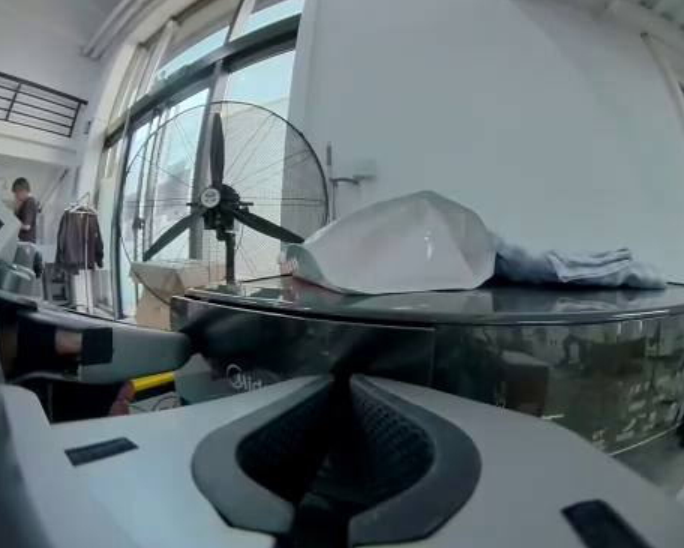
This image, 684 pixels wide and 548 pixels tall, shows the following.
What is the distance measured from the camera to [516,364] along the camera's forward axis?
0.088 metres

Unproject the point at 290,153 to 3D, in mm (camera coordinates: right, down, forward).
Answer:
(-188, -428, 742)

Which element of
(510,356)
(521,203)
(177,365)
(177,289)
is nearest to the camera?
(510,356)

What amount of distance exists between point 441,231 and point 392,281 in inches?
2.80

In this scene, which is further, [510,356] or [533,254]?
[533,254]

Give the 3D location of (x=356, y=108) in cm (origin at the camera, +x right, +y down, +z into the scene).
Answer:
(5.6, -68.6, 81.1)

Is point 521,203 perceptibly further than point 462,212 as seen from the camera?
Yes

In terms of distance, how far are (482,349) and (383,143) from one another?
35.12 inches

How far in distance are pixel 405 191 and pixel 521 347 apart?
2.607 feet

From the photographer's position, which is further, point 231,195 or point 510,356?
point 231,195

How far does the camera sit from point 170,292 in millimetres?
895

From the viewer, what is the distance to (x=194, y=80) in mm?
1408

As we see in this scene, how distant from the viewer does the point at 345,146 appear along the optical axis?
838mm

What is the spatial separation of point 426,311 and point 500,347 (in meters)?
0.039

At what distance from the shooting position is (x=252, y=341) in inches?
4.81

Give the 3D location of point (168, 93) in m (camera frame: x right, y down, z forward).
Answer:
(-1.696, -1.708, 1.508)

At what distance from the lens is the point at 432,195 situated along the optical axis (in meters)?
0.178

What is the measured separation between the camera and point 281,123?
2.295 feet

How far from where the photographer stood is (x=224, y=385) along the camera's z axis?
0.136m

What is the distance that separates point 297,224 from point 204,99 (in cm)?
173.9

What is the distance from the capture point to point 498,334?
91 mm

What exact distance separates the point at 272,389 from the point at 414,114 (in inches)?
38.98

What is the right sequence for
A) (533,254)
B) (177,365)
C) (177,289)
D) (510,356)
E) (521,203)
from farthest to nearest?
(177,289)
(521,203)
(533,254)
(177,365)
(510,356)
